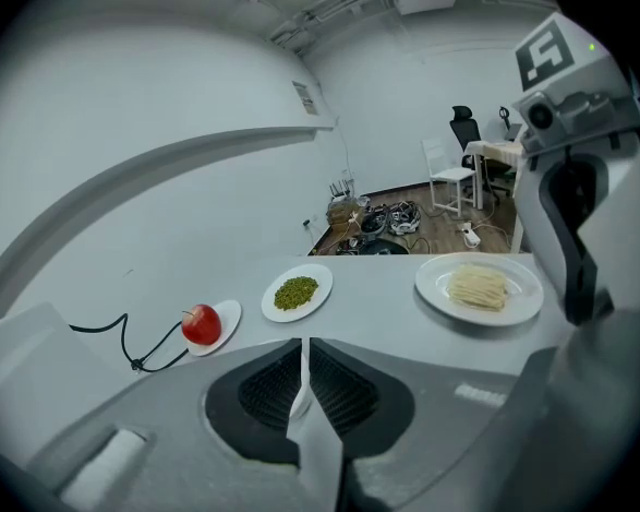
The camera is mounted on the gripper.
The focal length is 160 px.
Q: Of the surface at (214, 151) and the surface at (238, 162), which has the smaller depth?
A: the surface at (214, 151)
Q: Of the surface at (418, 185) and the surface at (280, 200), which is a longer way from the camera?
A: the surface at (418, 185)
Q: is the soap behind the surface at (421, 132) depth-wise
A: I can't spot any soap.
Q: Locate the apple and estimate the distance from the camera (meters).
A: (202, 325), 0.25 meters
